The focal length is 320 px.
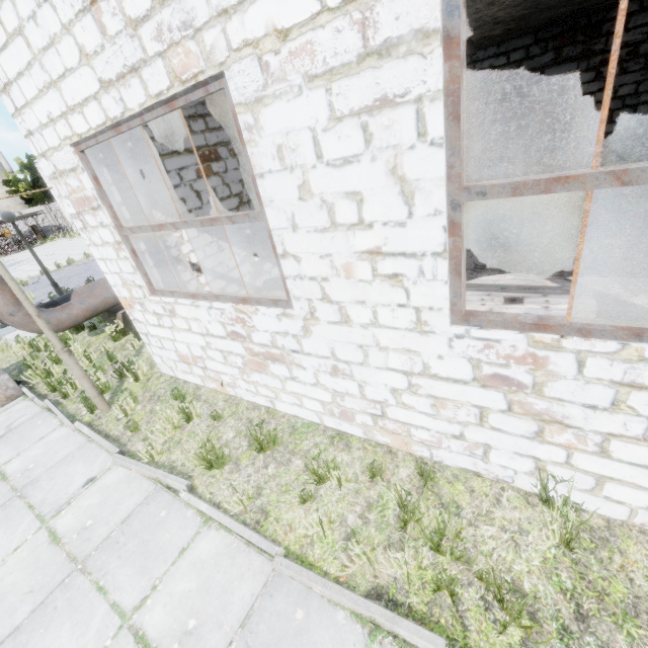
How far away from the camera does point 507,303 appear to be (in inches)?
154

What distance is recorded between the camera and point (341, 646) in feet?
8.08

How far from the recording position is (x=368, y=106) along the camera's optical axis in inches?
82.7

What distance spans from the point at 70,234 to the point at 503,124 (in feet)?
134

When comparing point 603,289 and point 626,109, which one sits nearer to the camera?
point 603,289

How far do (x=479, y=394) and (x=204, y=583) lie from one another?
122 inches

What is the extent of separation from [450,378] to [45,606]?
14.7ft

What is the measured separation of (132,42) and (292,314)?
2.76 meters

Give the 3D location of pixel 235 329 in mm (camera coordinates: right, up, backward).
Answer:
(-1176, -74, -4301)

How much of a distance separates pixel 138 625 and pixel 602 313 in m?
6.45

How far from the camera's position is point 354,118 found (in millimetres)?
2180

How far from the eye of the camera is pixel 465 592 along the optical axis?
8.46 feet

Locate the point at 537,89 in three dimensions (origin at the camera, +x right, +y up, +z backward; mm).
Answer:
(5473, 6019, -8320)

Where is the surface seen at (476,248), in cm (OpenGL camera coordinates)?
(347, 172, -738)

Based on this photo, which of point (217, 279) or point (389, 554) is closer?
point (389, 554)

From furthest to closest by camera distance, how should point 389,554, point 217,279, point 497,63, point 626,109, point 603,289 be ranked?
point 497,63 > point 626,109 > point 217,279 > point 603,289 > point 389,554

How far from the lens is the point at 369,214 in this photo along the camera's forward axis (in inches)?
97.7

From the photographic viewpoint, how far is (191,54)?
2545mm

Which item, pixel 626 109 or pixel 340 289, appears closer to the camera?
pixel 340 289

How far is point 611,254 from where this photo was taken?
17.5 ft

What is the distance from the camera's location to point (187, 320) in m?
4.84

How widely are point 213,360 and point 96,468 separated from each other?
214 cm

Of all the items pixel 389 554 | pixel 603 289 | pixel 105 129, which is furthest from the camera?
pixel 603 289
